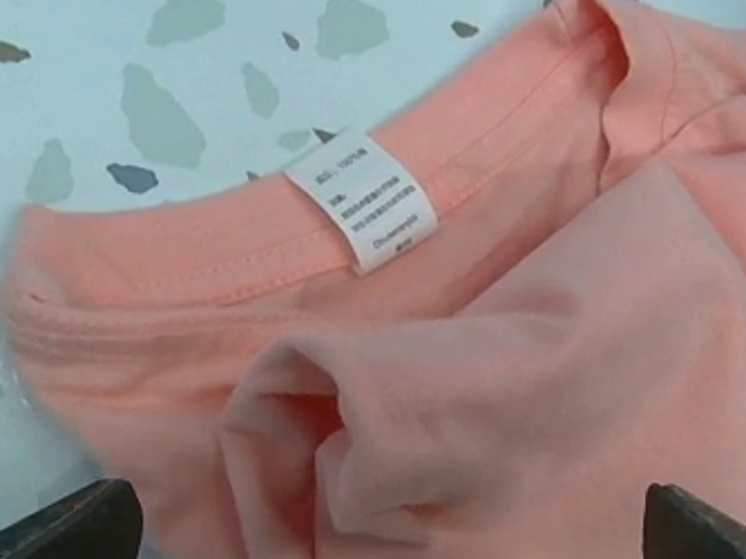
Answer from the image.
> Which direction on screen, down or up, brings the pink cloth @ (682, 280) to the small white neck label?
Up
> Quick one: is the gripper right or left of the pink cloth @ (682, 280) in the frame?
Left
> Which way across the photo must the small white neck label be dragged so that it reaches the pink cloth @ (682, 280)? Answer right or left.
Right
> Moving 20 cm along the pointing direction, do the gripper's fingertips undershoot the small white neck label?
No
